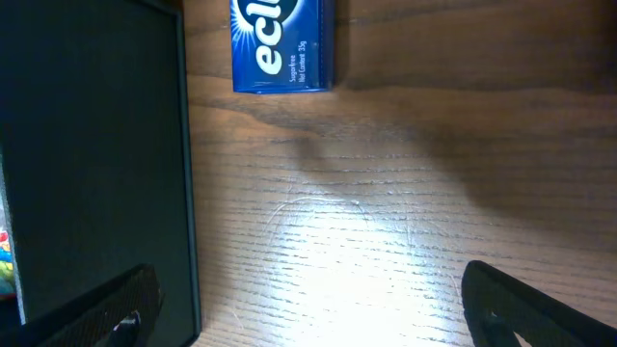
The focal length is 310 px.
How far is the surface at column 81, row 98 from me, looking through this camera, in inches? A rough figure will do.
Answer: about 4 in
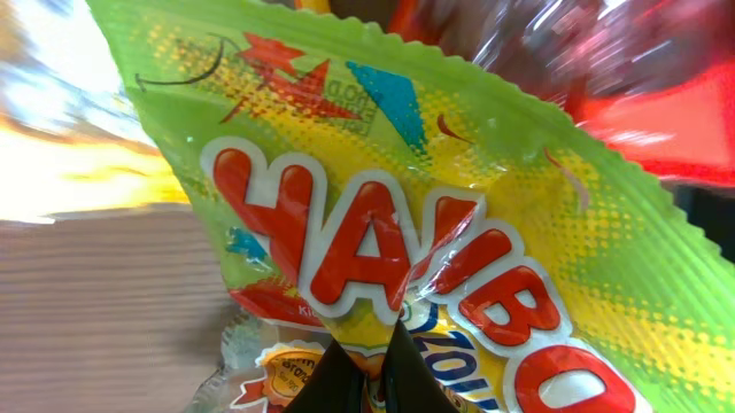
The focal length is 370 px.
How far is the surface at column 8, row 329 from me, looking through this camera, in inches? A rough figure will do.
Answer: about 6 in
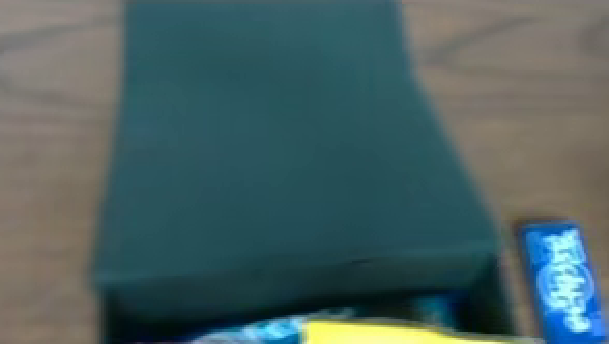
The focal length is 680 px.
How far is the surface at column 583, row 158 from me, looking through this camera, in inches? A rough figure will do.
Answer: about 18 in
